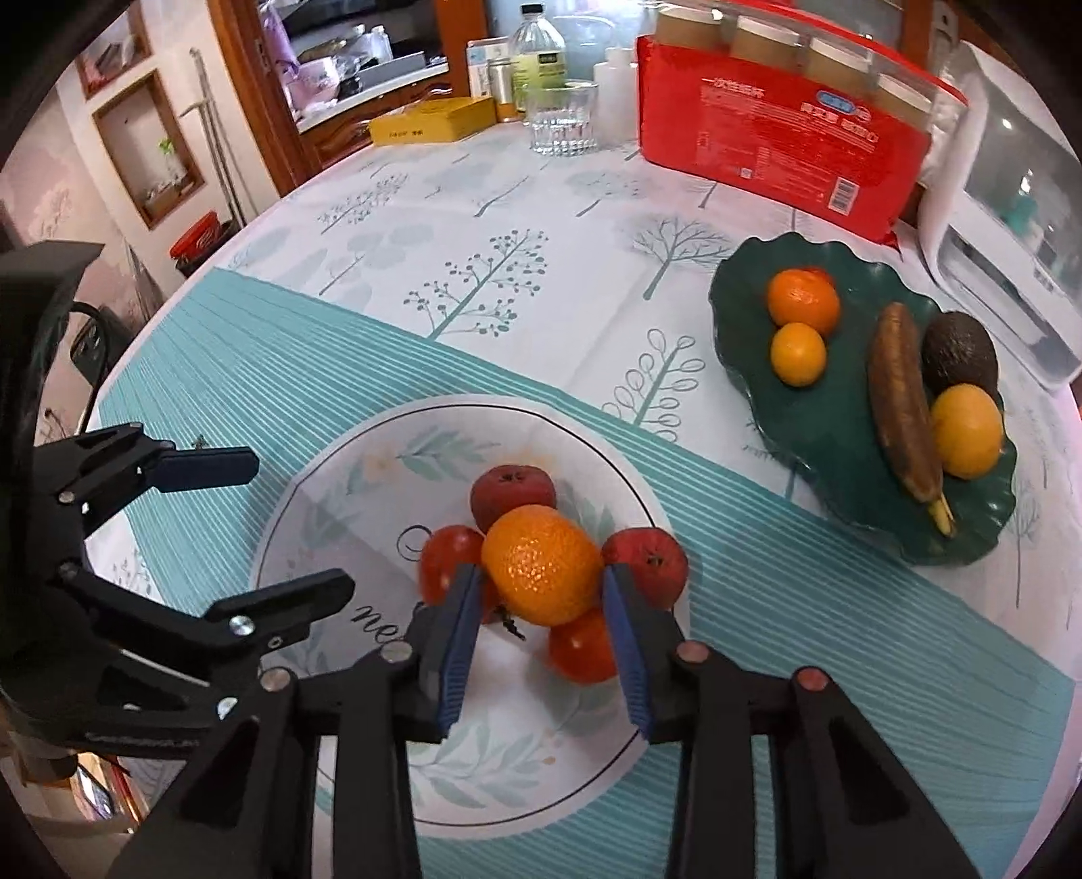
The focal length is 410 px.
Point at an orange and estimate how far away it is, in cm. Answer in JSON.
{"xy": [542, 562], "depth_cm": 11.4}
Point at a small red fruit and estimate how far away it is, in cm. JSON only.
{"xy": [655, 560], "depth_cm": 13.4}
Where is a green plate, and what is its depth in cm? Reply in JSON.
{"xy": [820, 429], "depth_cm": 17.3}
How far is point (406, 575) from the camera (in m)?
0.164
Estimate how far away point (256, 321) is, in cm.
26.5
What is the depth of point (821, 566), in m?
0.149
